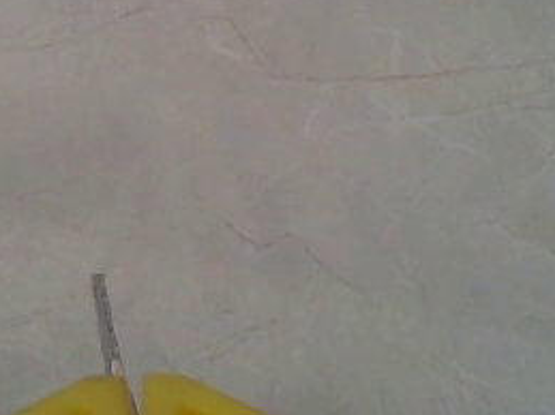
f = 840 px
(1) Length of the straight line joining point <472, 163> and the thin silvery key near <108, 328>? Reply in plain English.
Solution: My estimate is 8.5 centimeters.
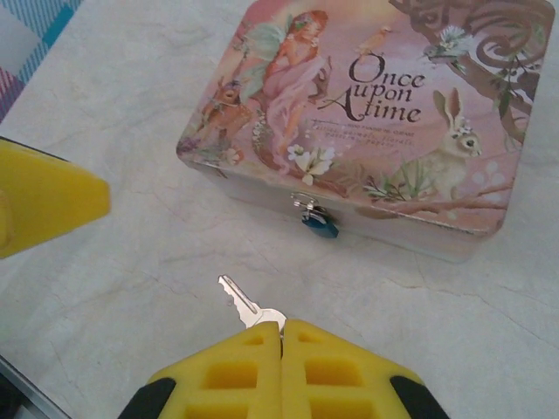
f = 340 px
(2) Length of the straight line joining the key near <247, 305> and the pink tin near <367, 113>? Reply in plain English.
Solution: My estimate is 19.3 centimeters.
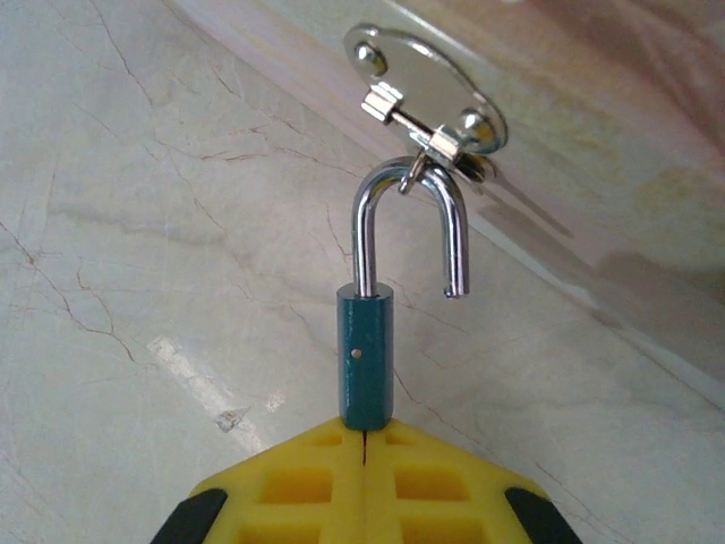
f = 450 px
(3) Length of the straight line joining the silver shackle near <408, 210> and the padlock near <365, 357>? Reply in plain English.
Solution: My estimate is 5.8 centimeters.
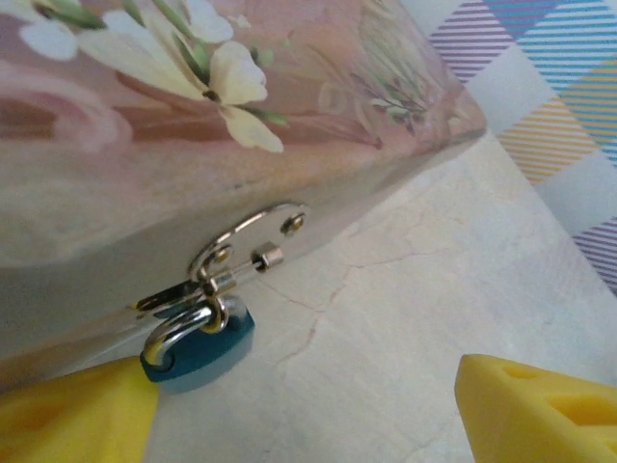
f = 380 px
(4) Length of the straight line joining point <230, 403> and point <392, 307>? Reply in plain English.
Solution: My estimate is 10.0 centimeters.
